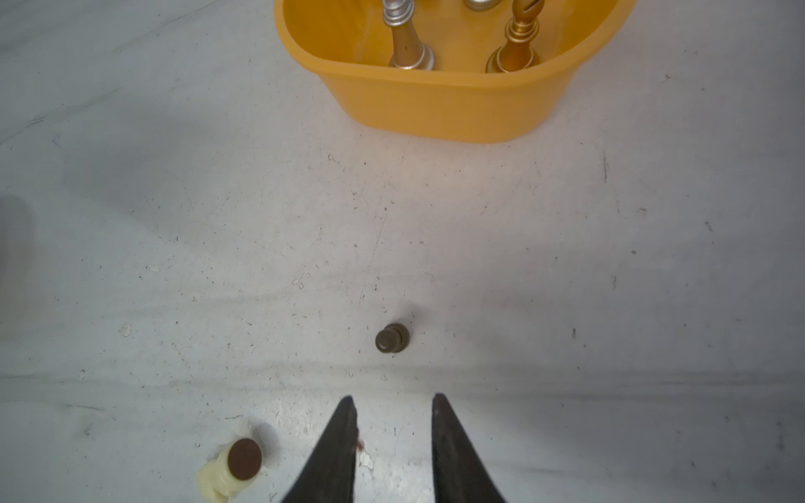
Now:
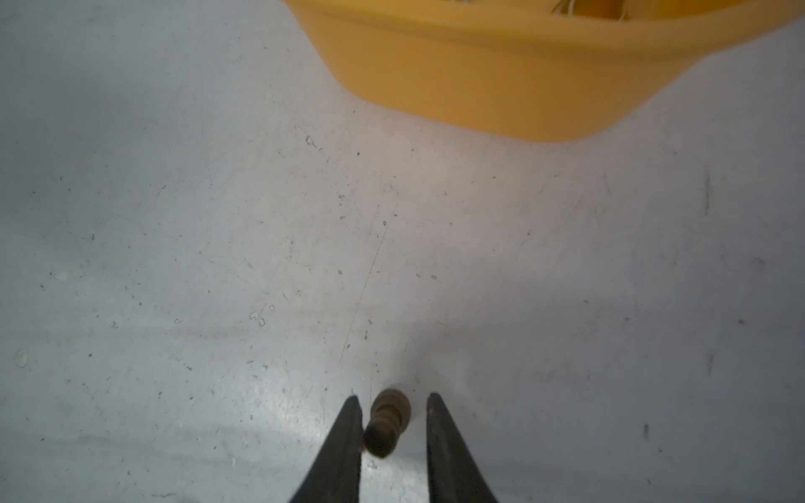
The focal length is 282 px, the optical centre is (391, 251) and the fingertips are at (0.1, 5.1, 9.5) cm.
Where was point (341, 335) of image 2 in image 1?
[358, 289]
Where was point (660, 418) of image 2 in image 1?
[583, 324]
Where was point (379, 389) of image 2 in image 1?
[386, 323]
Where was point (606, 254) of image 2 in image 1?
[539, 215]
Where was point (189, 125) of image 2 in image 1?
[244, 154]
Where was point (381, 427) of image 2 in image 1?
[388, 334]
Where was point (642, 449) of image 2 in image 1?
[572, 346]
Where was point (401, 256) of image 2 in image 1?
[398, 230]
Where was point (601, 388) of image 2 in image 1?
[541, 307]
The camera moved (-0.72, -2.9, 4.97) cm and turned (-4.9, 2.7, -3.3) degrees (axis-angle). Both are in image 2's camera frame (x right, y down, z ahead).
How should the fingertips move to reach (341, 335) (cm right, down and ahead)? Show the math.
Match in image 1: (358, 289)
Lens distortion: small
Without the rotation = (358, 289) rotated by (4.9, -2.7, 3.3) degrees = (343, 263)
Parallax in y = 263 − 335 = -72 px
Pixels from centre = 263 − 251 = 12 px
Depth = (focal length × move down − pixels from centre × move ahead) / parallax = (282 × (-2.9) − 12 × 4.97) / (-72) = (-817.8 − 59.64) / (-72) = -877.44 / (-72) = 12.2 cm
Right of the camera ≈ -2.2 cm
Down from the camera ≈ 3.4 cm
Offset = (right, down, depth) − fingertips = (-2.2, 3.4, 12.2) − (0.1, 5.1, 9.5) = (-2.3, -1.7, 2.7) cm
Between the fingers? no
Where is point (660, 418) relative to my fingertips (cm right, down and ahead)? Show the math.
Match in image 1: (583, 324)
Lens distortion: small
Without the rotation = (583, 324) rotated by (4.9, -2.7, 3.3) degrees = (557, 307)
Parallax in y = 307 − 418 = -111 px
Pixels from centre = 307 − 251 = 56 px
Depth = (focal length × move down − pixels from centre × move ahead) / parallax = (282 × (-2.9) − 56 × 4.97) / (-111) = (-817.8 − 278.32) / (-111) = -1096.12 / (-111) = 9.9 cm
Right of the camera ≈ 9.5 cm
Down from the camera ≈ 5.5 cm
Offset = (right, down, depth) − fingertips = (9.5, 5.5, 9.9) − (0.1, 5.1, 9.5) = (9.4, 0.4, 0.4) cm
Between the fingers? no
